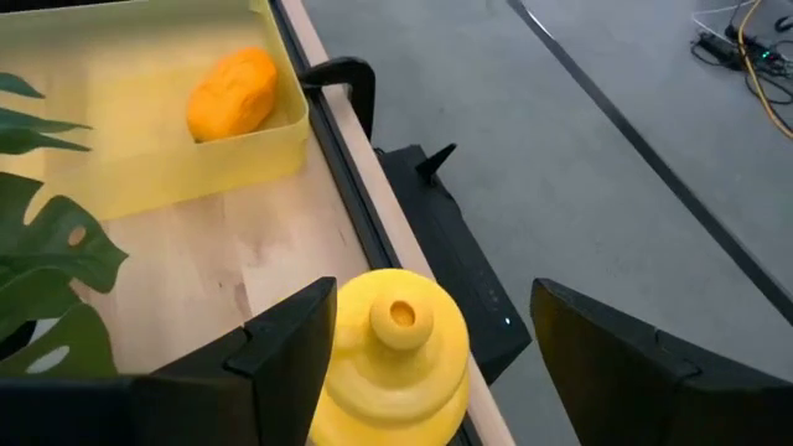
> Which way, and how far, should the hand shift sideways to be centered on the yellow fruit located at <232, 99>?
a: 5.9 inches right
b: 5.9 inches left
b
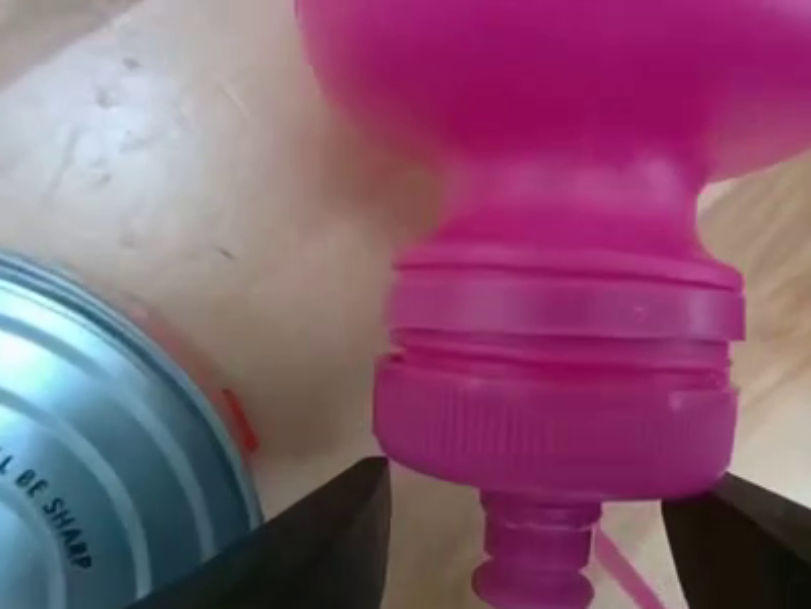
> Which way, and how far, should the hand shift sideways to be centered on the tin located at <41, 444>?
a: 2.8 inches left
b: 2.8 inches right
a
